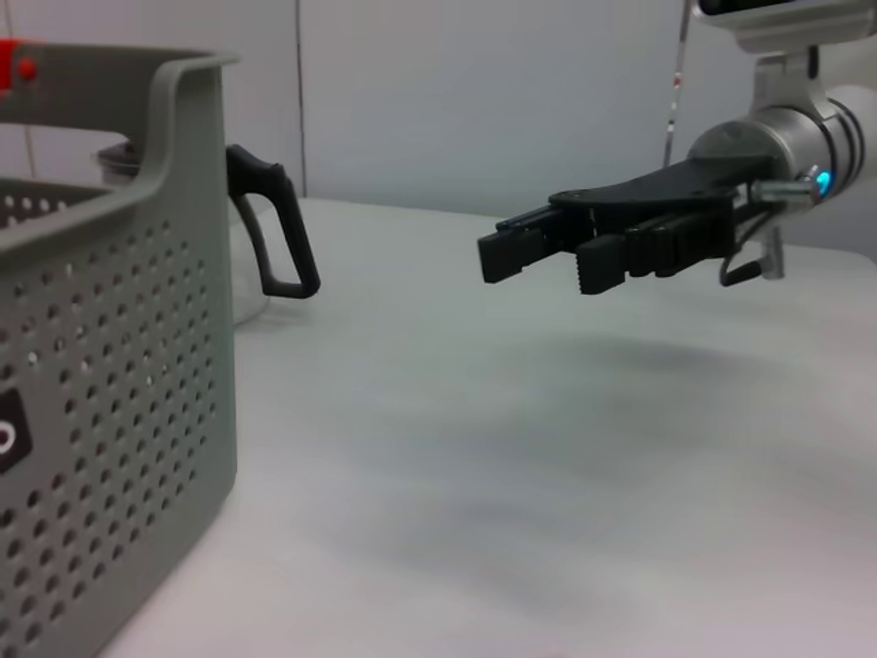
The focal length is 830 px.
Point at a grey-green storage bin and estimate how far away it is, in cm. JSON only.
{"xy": [117, 376], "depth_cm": 27.3}
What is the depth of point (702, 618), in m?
0.322
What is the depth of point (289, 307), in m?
0.614
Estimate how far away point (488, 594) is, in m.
0.331
